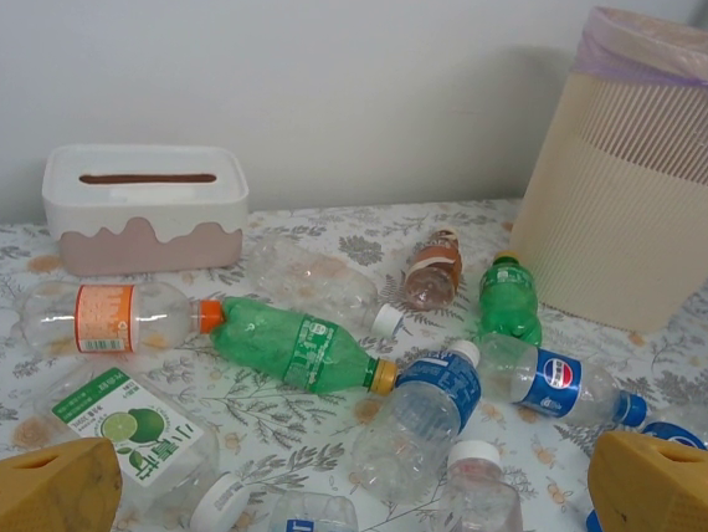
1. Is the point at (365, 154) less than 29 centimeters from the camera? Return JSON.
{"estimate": false}
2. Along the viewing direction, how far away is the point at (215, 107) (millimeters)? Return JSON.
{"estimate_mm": 595}
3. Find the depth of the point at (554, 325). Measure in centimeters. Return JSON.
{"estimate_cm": 58.1}
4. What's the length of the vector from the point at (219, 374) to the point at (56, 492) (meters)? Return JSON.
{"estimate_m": 0.366}
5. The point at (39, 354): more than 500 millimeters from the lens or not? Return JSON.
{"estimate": false}
